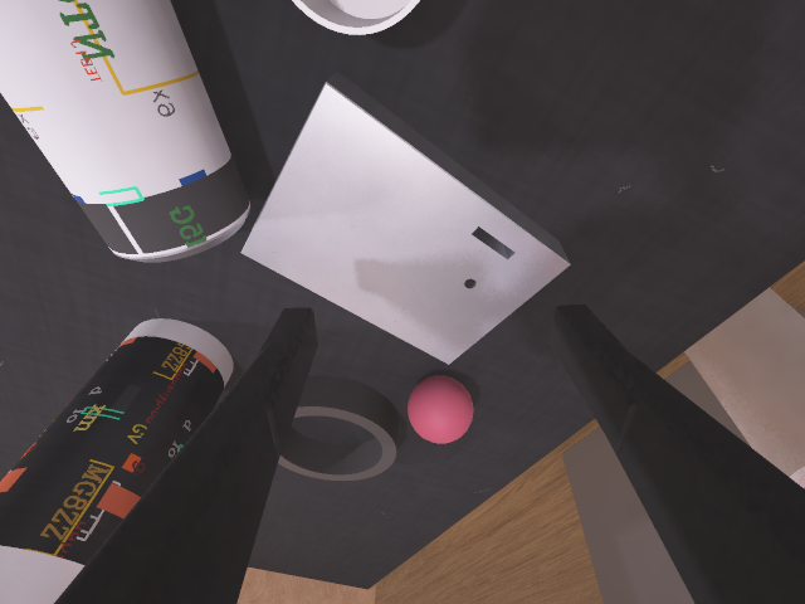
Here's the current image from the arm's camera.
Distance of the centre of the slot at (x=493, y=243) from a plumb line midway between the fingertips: 1 inch
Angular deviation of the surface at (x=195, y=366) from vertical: 0°
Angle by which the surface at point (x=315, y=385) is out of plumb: 0°
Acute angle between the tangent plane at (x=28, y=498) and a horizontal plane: 90°
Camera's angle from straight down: 40°
